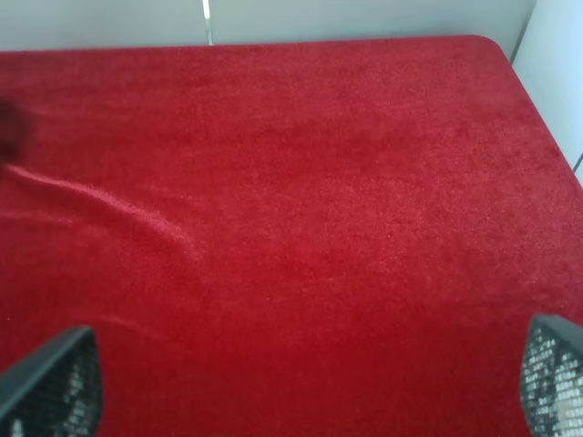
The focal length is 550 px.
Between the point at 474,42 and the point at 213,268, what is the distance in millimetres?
364

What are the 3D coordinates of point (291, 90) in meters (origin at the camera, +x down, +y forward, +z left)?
(-0.126, 0.525, -0.002)

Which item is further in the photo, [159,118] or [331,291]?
[159,118]

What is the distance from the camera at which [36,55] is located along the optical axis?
575 mm

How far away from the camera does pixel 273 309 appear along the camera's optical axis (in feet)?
1.218

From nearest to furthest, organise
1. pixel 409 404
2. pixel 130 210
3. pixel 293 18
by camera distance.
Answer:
pixel 409 404 < pixel 130 210 < pixel 293 18

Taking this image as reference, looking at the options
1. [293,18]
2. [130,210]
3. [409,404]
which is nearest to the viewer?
[409,404]

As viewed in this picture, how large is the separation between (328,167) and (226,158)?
88 mm

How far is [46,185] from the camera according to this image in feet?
1.498

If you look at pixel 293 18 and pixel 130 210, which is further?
pixel 293 18

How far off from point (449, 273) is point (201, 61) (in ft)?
1.099

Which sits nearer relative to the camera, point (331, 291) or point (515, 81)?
point (331, 291)

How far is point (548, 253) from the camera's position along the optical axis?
392 mm

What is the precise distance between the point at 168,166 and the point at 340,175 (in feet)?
0.478

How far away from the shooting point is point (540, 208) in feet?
1.374

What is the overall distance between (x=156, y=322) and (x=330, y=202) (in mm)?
159

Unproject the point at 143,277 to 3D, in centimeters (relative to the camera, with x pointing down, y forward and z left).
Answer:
(4.0, 39.4, 10.4)

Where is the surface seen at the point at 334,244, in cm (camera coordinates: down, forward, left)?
(1.7, 40.5, -3.4)

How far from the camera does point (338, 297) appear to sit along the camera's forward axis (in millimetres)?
376

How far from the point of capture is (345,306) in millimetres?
371

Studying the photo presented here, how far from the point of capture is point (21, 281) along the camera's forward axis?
0.396 meters

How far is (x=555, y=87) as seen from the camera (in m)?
0.535

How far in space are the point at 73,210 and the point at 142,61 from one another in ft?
0.663
